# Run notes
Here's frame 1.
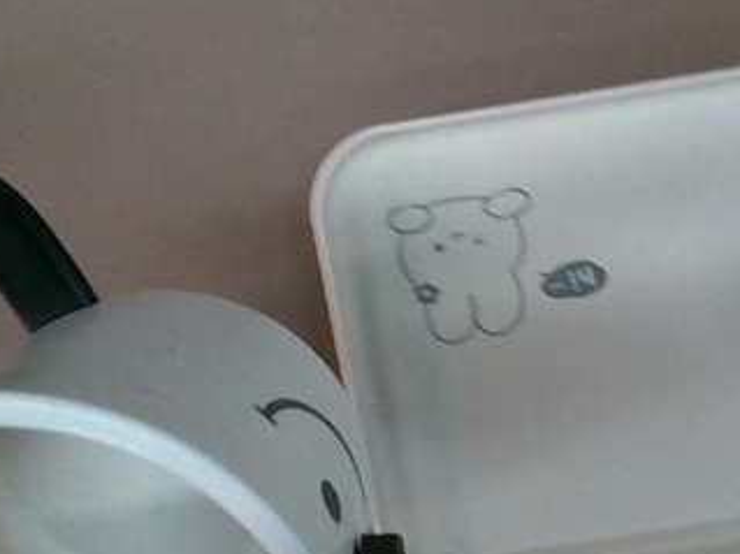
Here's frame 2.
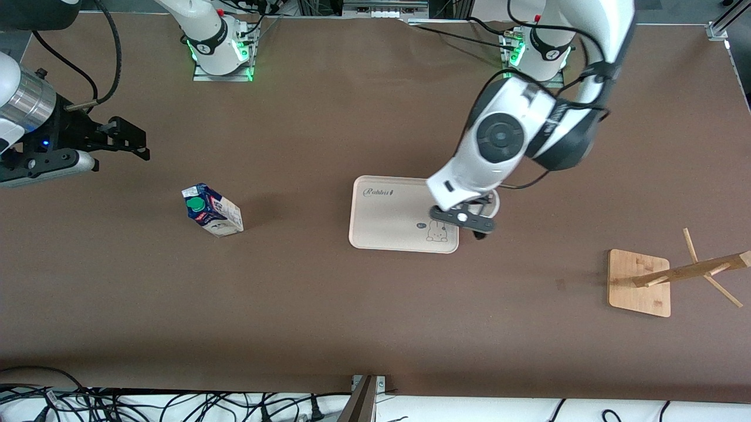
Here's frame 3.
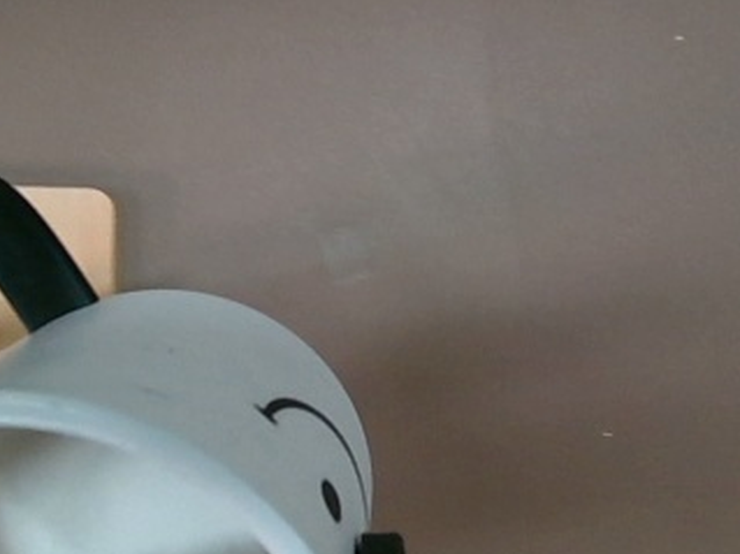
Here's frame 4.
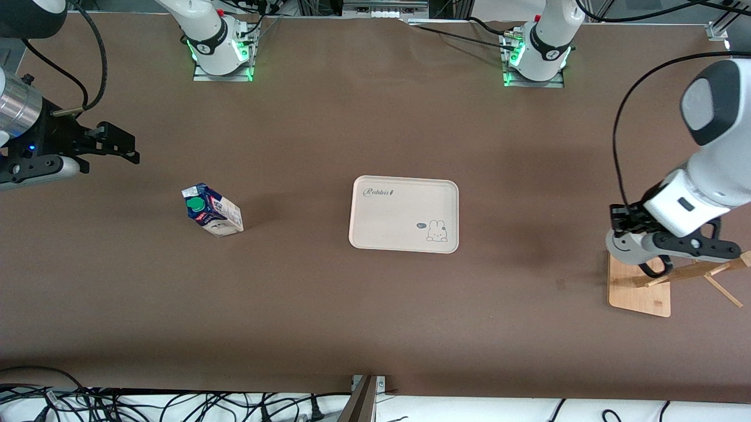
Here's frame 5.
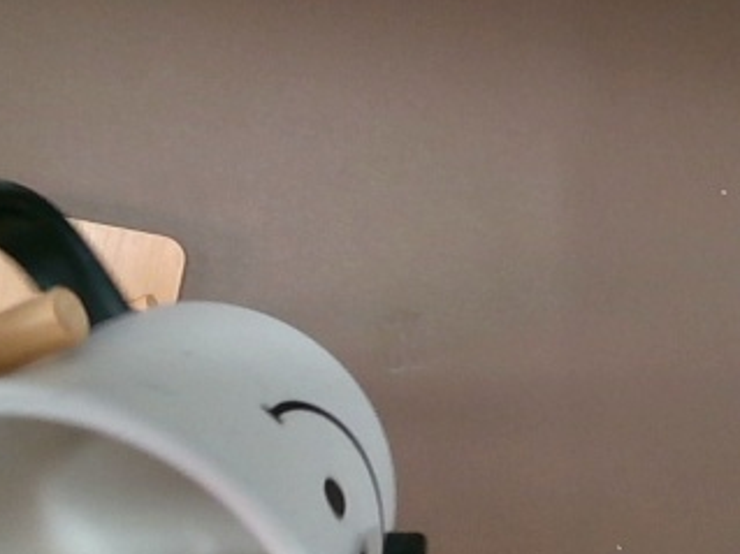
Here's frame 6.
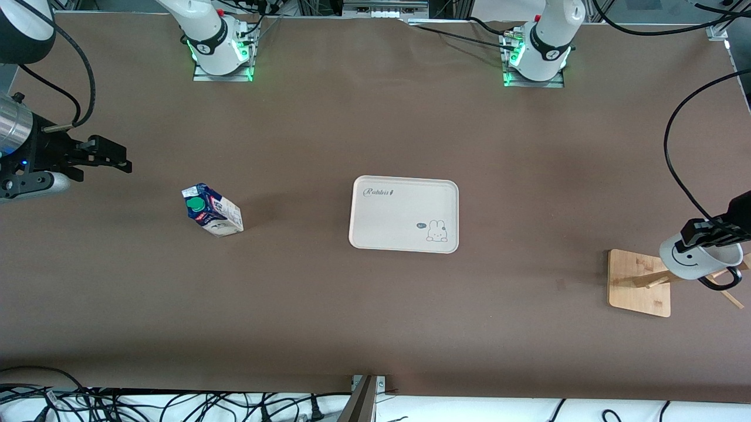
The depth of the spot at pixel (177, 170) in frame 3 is 0.495 m.
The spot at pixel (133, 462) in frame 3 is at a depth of 0.199 m.
